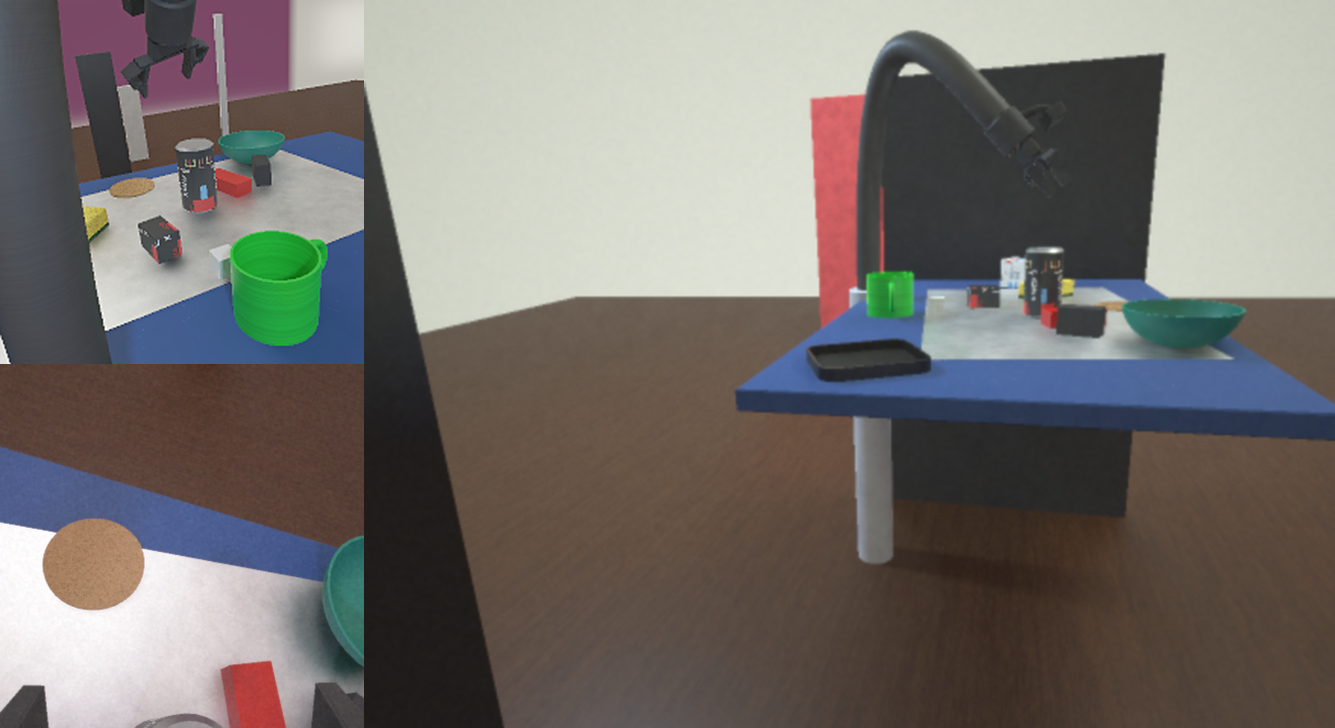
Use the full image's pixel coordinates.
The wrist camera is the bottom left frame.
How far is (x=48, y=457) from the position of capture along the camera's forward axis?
119.9 cm

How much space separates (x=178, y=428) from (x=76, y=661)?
4.024 feet

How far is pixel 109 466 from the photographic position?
4.058 ft

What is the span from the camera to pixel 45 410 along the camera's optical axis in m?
1.289

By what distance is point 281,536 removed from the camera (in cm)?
42.4

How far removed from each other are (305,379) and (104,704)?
185.5 cm

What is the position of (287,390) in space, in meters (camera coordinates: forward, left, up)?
(1.660, -0.503, 0.738)

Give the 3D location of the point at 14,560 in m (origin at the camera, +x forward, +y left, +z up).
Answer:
(0.340, 0.162, -0.014)

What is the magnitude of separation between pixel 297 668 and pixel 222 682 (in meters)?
0.082

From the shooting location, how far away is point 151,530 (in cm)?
38.9

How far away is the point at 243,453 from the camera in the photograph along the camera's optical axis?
140.7 cm

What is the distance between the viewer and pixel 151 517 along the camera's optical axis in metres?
0.397

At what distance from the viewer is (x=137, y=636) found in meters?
0.332

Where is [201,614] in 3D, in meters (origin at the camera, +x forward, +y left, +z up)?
(0.356, -0.020, -0.069)

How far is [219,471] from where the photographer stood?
133.5 cm

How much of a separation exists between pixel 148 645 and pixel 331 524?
118.4cm
